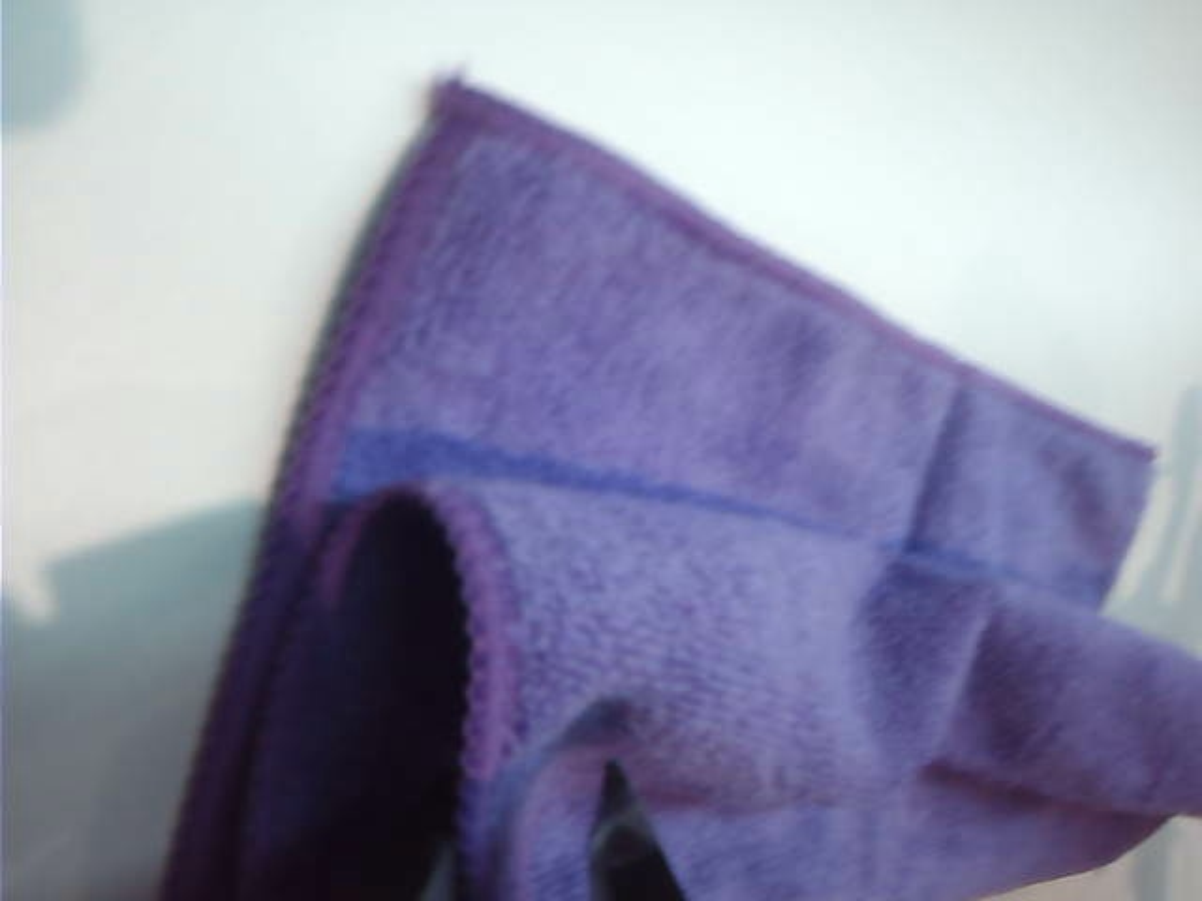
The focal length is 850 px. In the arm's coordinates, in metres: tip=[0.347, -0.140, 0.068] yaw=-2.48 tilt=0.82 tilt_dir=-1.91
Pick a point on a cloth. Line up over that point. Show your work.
Cloth: at (631, 502)
Going straight down, the gripper lands at: (524, 788)
Offset right in the image ~ 0.038 m
Offset up in the image ~ 0.026 m
Image right, in the arm's axes = (cos(yaw), sin(yaw)) = (cos(-2.48), sin(-2.48)) = (-0.789, -0.614)
Image up, in the arm's axes = (-sin(yaw), cos(yaw)) = (0.614, -0.789)
Move = offset right * image right + offset up * image up = 0.038 * (-0.789, -0.614) + 0.026 * (0.614, -0.789) = (-0.014, -0.044) m
Goal = tip + move = (0.347, -0.140) + (-0.014, -0.044) = (0.333, -0.184) m
Length of the move = sqrt((-0.014)**2 + (-0.044)**2) = 0.046 m
Already lined up (within 0.02 m)? 0.046 >= 0.02, so no
